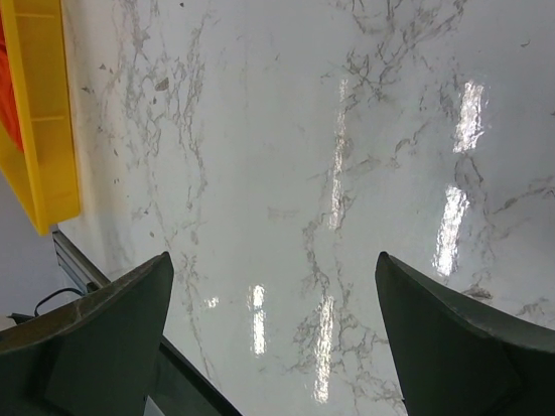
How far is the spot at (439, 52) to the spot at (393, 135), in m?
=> ~0.040 metres.
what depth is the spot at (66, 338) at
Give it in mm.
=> ~76 millimetres.
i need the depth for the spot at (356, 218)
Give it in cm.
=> ~21.5 centimetres.
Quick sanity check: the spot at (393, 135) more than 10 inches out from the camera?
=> No.
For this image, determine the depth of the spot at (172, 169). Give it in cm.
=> ~35.7 centimetres.
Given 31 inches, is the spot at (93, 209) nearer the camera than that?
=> Yes.
